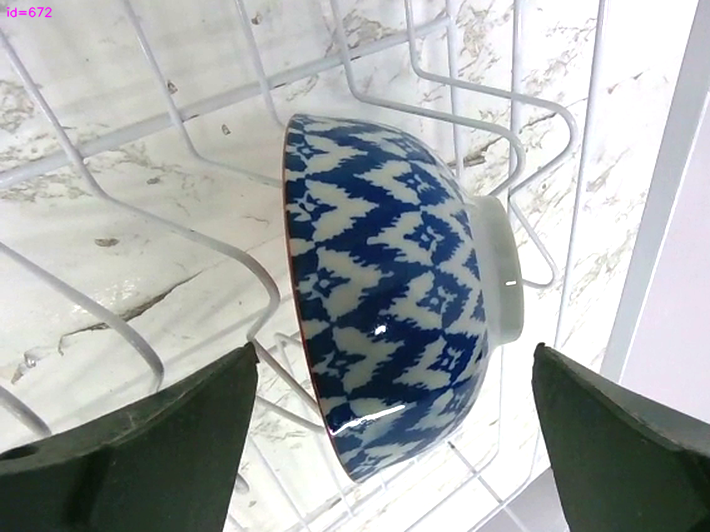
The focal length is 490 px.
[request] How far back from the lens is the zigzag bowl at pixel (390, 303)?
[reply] About 0.110 meters
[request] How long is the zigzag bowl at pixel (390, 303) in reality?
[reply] About 0.089 meters
